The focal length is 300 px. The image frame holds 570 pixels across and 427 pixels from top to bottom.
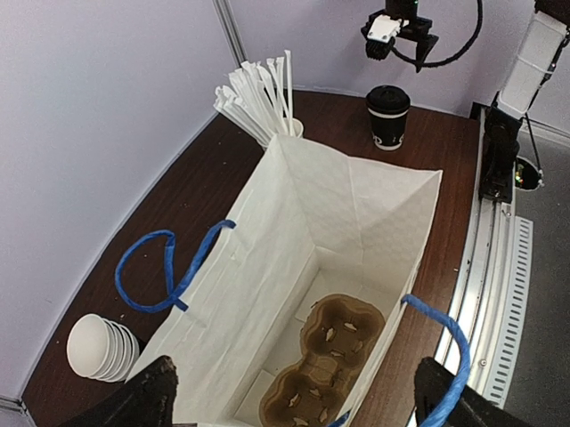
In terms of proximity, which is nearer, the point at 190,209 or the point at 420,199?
the point at 420,199

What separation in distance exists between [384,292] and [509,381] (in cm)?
24.2

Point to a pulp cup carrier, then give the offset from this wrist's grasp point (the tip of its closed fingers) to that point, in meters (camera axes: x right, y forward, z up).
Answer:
(330, 366), offset (0.047, 0.258, -0.130)

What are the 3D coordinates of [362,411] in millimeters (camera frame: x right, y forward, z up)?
(94, 346, -258)

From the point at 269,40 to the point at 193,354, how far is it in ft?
2.836

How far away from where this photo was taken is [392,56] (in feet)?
2.159

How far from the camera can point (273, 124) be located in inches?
21.17

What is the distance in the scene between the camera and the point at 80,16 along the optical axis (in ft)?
1.358

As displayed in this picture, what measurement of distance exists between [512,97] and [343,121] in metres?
0.400

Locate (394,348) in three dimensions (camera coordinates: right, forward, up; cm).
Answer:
(14.5, 38.7, -18.0)

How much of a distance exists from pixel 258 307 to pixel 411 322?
0.751ft

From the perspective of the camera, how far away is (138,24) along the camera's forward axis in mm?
541

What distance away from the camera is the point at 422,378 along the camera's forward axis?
0.086m

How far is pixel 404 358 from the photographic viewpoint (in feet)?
1.228

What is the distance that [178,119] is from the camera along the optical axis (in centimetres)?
75.3

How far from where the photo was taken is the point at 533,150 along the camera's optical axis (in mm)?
521

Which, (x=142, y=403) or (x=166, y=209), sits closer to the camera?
(x=142, y=403)

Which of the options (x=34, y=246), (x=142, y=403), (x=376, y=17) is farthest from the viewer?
(x=34, y=246)
